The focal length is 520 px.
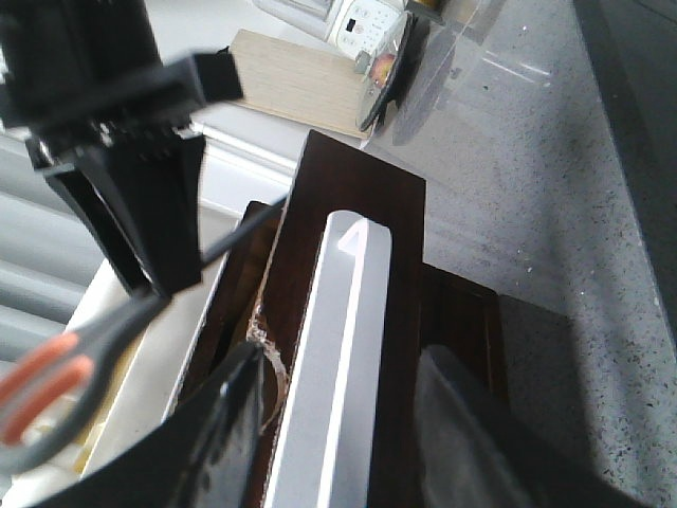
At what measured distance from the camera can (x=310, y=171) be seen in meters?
0.28

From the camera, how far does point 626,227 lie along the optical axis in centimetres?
30.8

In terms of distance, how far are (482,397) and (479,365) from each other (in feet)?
0.93

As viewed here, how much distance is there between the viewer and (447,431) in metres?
0.09

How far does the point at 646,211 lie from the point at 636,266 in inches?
1.42

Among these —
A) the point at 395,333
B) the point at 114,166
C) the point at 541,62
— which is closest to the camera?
the point at 114,166

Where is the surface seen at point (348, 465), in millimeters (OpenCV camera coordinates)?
(3, 70, 158)

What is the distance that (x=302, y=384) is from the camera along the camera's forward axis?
7.80 inches

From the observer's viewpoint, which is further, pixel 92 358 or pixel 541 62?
pixel 541 62

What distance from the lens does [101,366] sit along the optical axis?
0.22 m

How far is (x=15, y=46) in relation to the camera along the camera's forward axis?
20.2 cm

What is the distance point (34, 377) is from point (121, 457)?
17.1cm

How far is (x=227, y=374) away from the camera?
3.73 inches

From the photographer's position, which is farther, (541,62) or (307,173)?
(541,62)

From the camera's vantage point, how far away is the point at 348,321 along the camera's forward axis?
0.20 meters

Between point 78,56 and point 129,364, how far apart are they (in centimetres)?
16.5

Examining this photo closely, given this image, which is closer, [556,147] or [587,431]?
[587,431]

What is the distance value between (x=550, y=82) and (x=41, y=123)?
15.93 inches

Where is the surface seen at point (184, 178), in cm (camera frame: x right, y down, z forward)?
(-6.9, -2.4, 23.3)

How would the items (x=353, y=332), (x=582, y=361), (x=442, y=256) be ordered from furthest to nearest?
1. (x=442, y=256)
2. (x=582, y=361)
3. (x=353, y=332)

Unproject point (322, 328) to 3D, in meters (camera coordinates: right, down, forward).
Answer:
(-0.007, 0.040, 0.216)

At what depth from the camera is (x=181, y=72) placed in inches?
7.50

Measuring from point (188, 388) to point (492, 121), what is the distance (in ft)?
1.37
